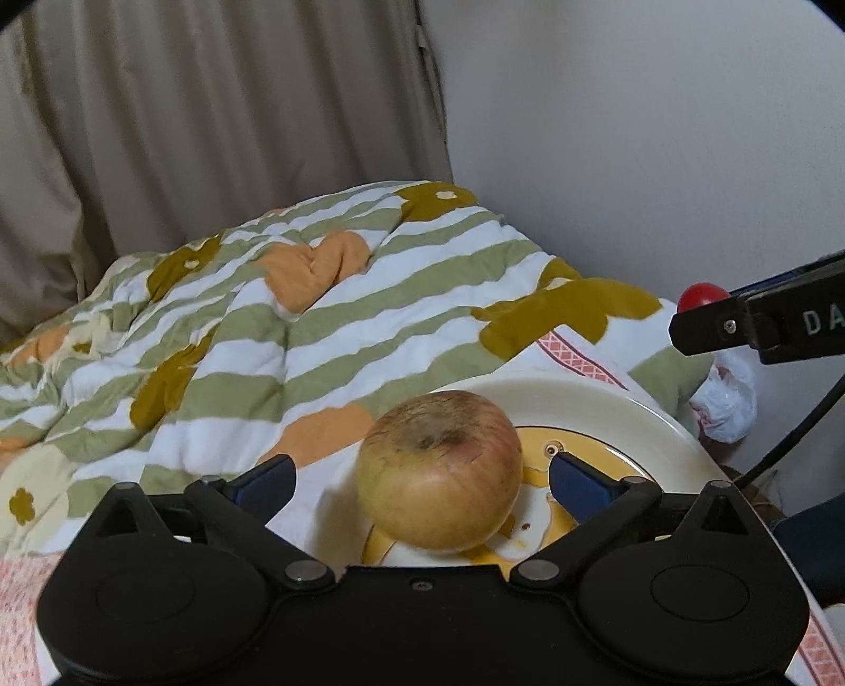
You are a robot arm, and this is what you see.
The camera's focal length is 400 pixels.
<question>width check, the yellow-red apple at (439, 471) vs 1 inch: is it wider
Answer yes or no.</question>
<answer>yes</answer>
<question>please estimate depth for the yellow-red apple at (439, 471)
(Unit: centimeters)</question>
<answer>Depth: 14.1 centimeters.</answer>
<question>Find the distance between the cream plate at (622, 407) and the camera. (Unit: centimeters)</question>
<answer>It's about 19.2 centimeters away.</answer>
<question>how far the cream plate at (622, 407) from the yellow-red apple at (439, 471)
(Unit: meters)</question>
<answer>That's roughly 0.115 meters.</answer>
